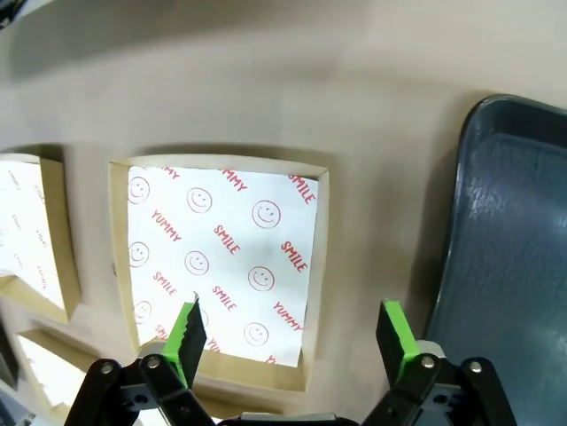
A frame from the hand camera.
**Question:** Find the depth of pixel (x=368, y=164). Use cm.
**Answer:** The depth is 17.6 centimetres.

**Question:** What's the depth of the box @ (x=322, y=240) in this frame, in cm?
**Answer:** About 19.2 centimetres.

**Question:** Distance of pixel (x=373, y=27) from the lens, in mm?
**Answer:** About 156 millimetres from the camera.

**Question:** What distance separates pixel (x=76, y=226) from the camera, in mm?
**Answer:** Looks like 228 millimetres.

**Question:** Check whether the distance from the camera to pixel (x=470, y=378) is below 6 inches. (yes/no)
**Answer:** yes

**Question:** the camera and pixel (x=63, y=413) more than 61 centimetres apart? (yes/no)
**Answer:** no

